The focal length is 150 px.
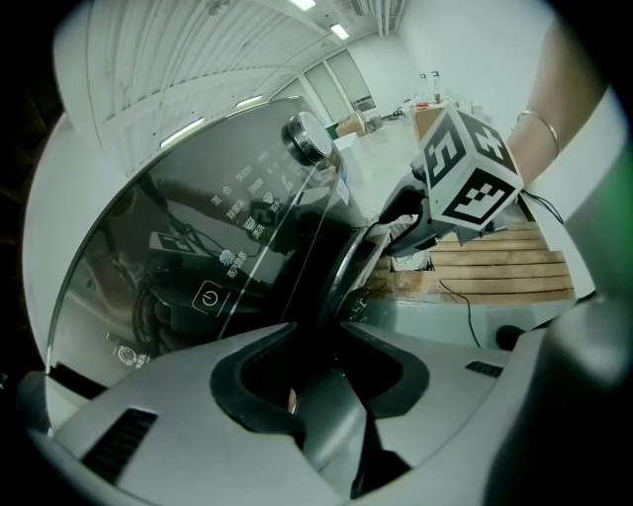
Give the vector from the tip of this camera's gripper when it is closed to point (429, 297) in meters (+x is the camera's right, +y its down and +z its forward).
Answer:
(0.601, 0.208, 0.568)

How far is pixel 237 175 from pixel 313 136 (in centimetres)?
9.7

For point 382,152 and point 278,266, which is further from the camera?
point 382,152

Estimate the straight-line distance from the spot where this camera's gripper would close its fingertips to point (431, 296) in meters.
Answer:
0.859

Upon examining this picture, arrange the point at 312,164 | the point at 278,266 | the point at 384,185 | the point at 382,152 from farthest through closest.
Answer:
the point at 382,152
the point at 384,185
the point at 312,164
the point at 278,266

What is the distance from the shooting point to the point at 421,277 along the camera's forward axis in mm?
759

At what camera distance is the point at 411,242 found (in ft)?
0.587

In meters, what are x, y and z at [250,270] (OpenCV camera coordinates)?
(-0.039, 0.012, 0.086)

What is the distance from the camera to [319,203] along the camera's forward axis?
0.149 metres

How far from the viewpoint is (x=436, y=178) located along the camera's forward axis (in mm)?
100

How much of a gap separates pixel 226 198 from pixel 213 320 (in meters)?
0.067

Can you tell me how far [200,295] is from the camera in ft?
0.202

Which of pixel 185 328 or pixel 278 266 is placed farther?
pixel 278 266

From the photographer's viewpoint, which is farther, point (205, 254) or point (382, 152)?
point (382, 152)

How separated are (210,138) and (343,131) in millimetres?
4847

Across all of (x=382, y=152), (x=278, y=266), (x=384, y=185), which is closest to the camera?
(x=278, y=266)

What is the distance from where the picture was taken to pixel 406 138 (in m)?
2.248

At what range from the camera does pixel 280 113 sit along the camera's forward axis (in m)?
0.113

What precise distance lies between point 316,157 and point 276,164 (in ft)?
0.181

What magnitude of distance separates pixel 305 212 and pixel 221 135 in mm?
86

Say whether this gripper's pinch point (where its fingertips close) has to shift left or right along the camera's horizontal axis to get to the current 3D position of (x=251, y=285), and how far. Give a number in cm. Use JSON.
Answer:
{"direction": "left", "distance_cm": 4.7}

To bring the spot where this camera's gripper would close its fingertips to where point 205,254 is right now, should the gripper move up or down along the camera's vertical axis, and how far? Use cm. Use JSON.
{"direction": "up", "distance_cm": 5.1}

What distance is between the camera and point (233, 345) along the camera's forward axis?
63 millimetres

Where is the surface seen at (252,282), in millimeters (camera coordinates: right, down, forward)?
(-38, 20, 86)

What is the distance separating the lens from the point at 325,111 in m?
4.012

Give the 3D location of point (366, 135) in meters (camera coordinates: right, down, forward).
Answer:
(1.331, -3.030, 3.340)

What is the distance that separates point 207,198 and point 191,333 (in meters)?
0.069
